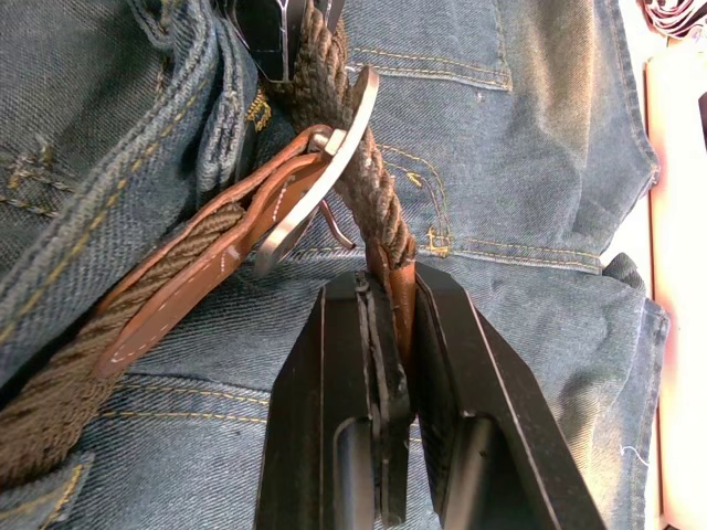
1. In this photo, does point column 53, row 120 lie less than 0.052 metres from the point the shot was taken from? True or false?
False
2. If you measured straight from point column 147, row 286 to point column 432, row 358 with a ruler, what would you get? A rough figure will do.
0.05 metres
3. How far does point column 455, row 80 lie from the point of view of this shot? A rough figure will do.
0.21 metres
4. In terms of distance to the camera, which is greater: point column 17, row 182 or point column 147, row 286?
Point column 17, row 182
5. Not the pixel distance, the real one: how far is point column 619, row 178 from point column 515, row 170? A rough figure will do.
0.15 metres
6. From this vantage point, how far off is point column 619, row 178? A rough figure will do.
0.33 metres
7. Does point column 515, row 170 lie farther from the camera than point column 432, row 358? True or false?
True
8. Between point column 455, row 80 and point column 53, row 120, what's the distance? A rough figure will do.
0.17 metres
